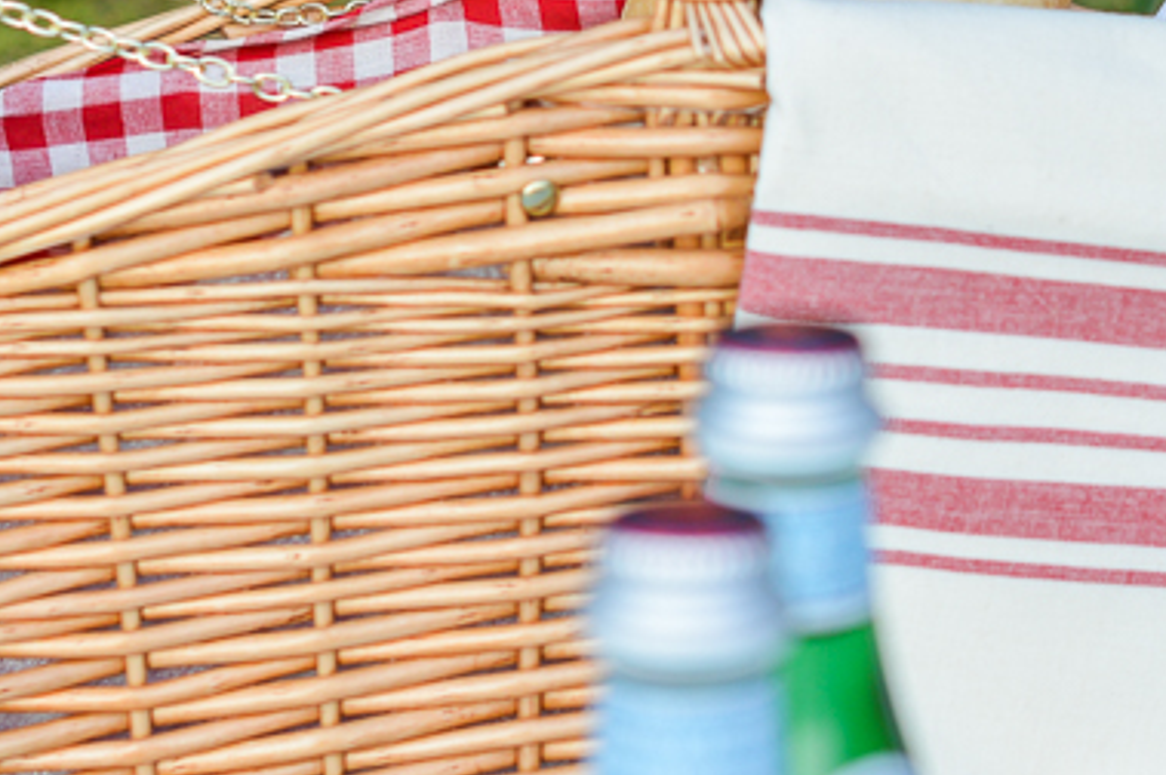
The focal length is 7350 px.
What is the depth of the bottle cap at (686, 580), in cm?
142.6
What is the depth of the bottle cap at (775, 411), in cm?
156.4
